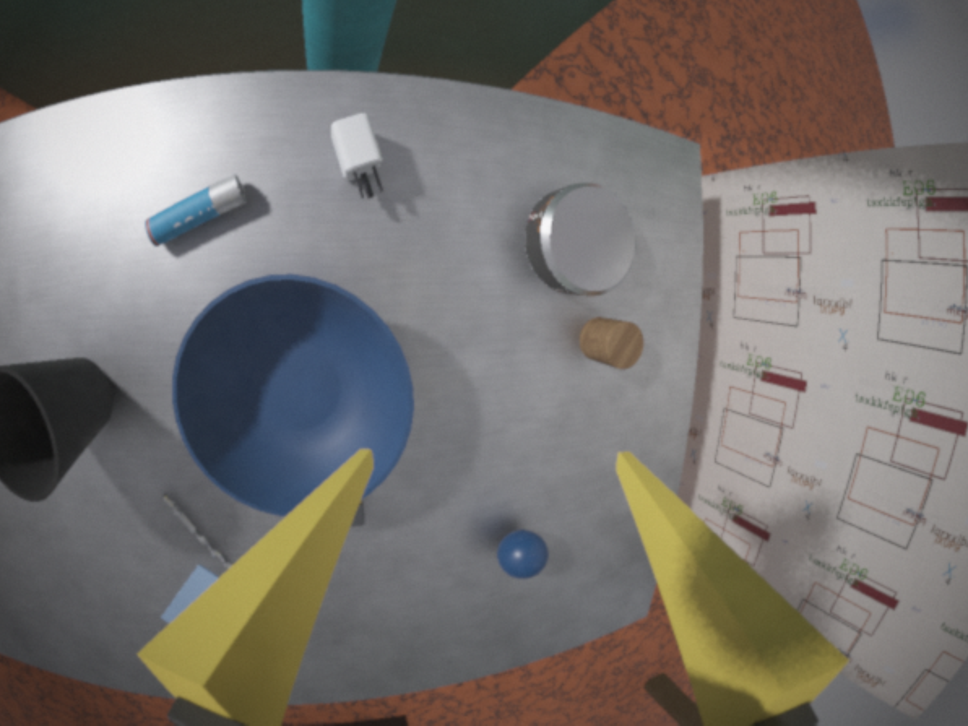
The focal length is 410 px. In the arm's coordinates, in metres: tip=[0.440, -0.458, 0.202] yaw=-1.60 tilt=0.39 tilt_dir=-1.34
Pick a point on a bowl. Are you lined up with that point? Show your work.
Bowl: at (289, 390)
Where the gripper would land: (413, 369)
Error right in the picture ≈ -0.089 m
Error up in the picture ≈ -0.010 m
Picture right, in the arm's axes = (cos(yaw), sin(yaw)) = (cos(-1.60), sin(-1.60)) = (-0.029, -1.000)
Picture up, in the arm's axes = (-sin(yaw), cos(yaw)) = (1.000, -0.029)
Move = error right × picture right + error up × picture up = -0.089 × (-0.029, -1.000) + (-0.010) × (1.000, -0.029) = (-0.007, 0.089) m
Goal = tip + move = (0.440, -0.458) + (-0.007, 0.089) = (0.433, -0.369) m
Length of the move = √((-0.007)² + 0.089²) = 0.089 m
Lined up (within 0.02 m)? 0.089 ≥ 0.02, so no
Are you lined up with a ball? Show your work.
Ball: at (522, 554)
Where the gripper would land: (413, 369)
Error right in the picture ≈ 0.072 m
Error up in the picture ≈ -0.151 m
Picture right, in the arm's axes = (cos(yaw), sin(yaw)) = (cos(-1.60), sin(-1.60)) = (-0.029, -1.000)
Picture up, in the arm's axes = (-sin(yaw), cos(yaw)) = (1.000, -0.029)
Move = error right × picture right + error up × picture up = 0.072 × (-0.029, -1.000) + (-0.151) × (1.000, -0.029) = (-0.153, -0.068) m
Goal = tip + move = (0.440, -0.458) + (-0.153, -0.068) = (0.287, -0.526) m
Length of the move = √((-0.153)² + (-0.068)²) = 0.167 m
Lined up (within 0.02 m)? 0.167 ≥ 0.02, so no
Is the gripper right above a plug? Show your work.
Plug: at (358, 151)
Where the gripper would land: (413, 369)
Error right in the picture ≈ -0.042 m
Error up in the picture ≈ 0.143 m
Picture right, in the arm's axes = (cos(yaw), sin(yaw)) = (cos(-1.60), sin(-1.60)) = (-0.029, -1.000)
Picture up, in the arm's axes = (-sin(yaw), cos(yaw)) = (1.000, -0.029)
Move = error right × picture right + error up × picture up = -0.042 × (-0.029, -1.000) + 0.143 × (1.000, -0.029) = (0.144, 0.038) m
Goal = tip + move = (0.440, -0.458) + (0.144, 0.038) = (0.584, -0.420) m
Length of the move = √(0.144² + 0.038²) = 0.149 m
Lined up (within 0.02 m)? 0.149 ≥ 0.02, so no
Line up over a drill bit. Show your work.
Drill bit: at (194, 528)
Where the gripper would land: (413, 369)
Error right in the picture ≈ -0.186 m
Error up in the picture ≈ -0.116 m
Picture right, in the arm's axes = (cos(yaw), sin(yaw)) = (cos(-1.60), sin(-1.60)) = (-0.029, -1.000)
Picture up, in the arm's axes = (-sin(yaw), cos(yaw)) = (1.000, -0.029)
Move = error right × picture right + error up × picture up = -0.186 × (-0.029, -1.000) + (-0.116) × (1.000, -0.029) = (-0.111, 0.189) m
Goal = tip + move = (0.440, -0.458) + (-0.111, 0.189) = (0.329, -0.269) m
Length of the move = √((-0.111)² + 0.189²) = 0.219 m
Lined up before moving (within 0.02 m)? 0.219 ≥ 0.02, so no
